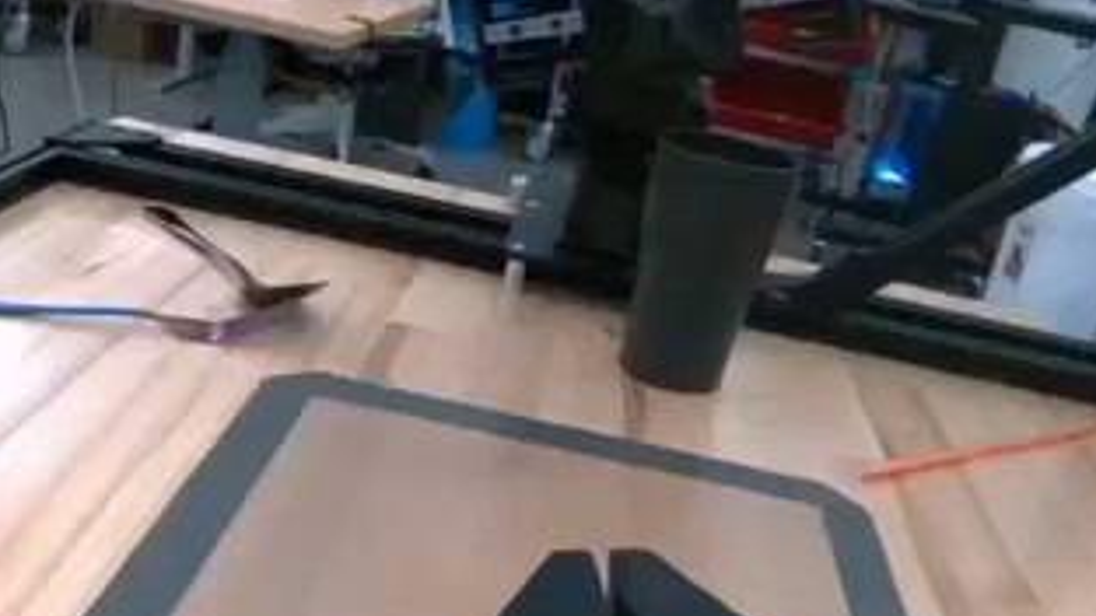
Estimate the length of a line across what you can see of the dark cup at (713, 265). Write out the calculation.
Real size ≈ 6.4 cm
Endpoints: (641, 249), (757, 276)
Size in pixels = √((757 - 641)² + (276 - 249)²) = 119 px
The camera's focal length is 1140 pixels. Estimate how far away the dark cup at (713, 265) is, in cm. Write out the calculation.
Distance from the camera = focal length × real size / size in pixels = 1140 × 6.4 / 119 = 61.3 cm
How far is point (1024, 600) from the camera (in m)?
0.502
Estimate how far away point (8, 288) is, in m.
0.588
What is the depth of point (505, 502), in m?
0.489
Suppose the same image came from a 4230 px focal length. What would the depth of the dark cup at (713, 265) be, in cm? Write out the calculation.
Distance from the camera = focal length × real size / size in pixels = 4230 × 6.4 / 119 = 227.5 cm
